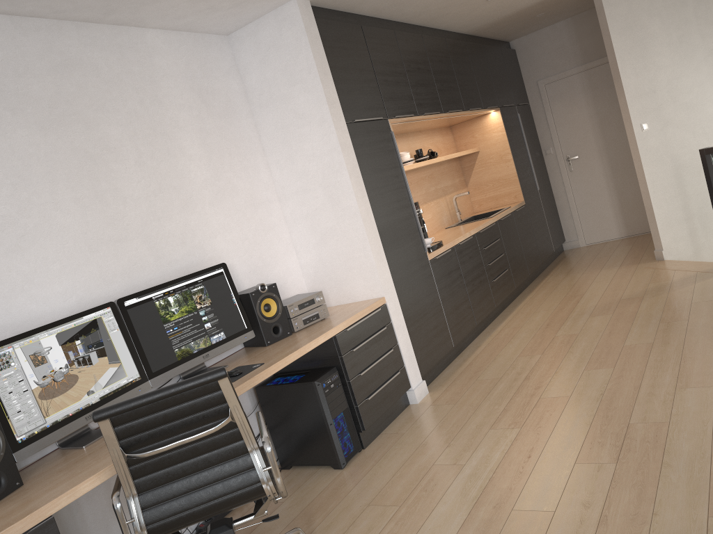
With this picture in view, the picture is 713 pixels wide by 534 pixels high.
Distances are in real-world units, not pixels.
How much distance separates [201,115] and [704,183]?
479 centimetres

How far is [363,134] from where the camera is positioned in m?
4.19

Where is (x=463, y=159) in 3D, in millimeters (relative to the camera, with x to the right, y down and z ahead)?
(1215, -1223, 7021)

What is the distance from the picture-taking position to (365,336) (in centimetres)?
376

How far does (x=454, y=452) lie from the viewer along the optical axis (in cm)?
323

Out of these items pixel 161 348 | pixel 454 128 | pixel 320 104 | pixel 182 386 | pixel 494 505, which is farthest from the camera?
pixel 454 128

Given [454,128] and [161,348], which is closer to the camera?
[161,348]

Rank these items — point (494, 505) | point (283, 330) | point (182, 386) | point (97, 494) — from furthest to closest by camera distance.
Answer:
point (283, 330), point (97, 494), point (494, 505), point (182, 386)

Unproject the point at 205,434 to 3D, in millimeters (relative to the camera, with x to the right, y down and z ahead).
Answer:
(-529, 588, 2167)

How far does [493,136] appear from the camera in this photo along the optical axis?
6783mm

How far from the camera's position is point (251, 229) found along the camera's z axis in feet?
13.0

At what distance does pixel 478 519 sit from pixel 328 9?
3.33 meters

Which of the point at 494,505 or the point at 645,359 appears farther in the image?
the point at 645,359

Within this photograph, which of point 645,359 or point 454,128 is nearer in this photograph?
point 645,359

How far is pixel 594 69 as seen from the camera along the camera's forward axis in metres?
7.22

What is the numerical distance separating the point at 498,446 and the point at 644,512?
3.06 feet

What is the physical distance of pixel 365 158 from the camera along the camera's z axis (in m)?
4.14

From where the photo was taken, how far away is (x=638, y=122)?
5.74 meters

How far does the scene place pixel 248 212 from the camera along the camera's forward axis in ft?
13.1

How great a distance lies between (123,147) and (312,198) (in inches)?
50.2

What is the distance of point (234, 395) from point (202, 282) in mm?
1286

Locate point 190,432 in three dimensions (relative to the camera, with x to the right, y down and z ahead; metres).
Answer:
(-0.60, 0.59, 2.22)

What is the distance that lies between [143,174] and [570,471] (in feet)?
8.54
